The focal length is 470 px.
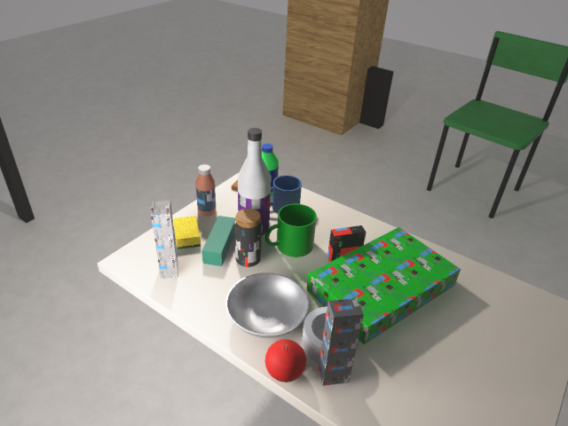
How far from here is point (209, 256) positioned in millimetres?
1084

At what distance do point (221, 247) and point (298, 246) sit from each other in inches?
7.14

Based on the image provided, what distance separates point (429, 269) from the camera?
1049 millimetres

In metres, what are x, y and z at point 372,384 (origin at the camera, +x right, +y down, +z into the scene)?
(0.161, 0.314, 0.870)

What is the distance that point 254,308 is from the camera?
0.996 meters

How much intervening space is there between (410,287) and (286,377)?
0.339 meters

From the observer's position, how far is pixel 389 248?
109.8 centimetres

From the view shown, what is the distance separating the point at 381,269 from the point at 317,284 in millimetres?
149

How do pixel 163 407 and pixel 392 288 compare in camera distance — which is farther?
pixel 163 407

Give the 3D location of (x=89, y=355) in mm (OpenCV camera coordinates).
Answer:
(-761, 557, 1819)

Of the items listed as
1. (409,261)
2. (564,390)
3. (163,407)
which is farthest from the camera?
(163,407)

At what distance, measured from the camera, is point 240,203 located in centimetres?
109.0

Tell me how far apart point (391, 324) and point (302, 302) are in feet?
0.616

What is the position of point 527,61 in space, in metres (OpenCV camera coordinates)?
(1.299, -0.807, 2.569)

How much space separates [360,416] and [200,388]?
41.65 inches

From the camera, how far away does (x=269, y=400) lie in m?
1.709

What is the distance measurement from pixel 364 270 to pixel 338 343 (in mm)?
275

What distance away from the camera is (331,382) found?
860mm

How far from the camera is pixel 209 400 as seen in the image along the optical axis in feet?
5.563

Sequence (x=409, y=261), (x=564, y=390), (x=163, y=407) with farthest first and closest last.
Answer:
(x=163, y=407) > (x=409, y=261) > (x=564, y=390)

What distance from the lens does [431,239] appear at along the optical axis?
8.193ft

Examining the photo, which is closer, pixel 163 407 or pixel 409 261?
pixel 409 261
